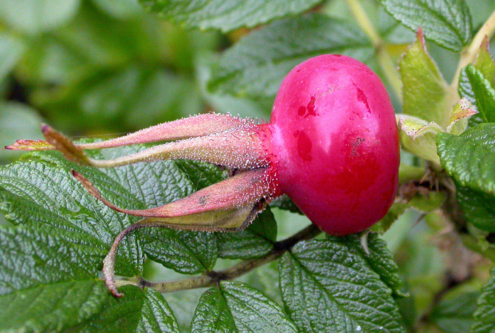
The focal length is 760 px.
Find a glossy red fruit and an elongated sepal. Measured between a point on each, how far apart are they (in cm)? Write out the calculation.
Glossy red fruit: pixel (271, 156), depth ≈ 10.0 cm
Elongated sepal: pixel (151, 132), depth ≈ 9.5 cm
Difference across the image ≈ 1.6 cm
Depth difference = 10.0 - 9.5 = 0.5 cm
Straight-line distance = sqrt(difference across the image^2 + depth difference^2) = sqrt(1.6^2 + 0.5^2) = 1.7 cm
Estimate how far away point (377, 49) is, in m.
0.148
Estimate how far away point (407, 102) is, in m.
0.111
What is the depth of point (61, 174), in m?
0.101
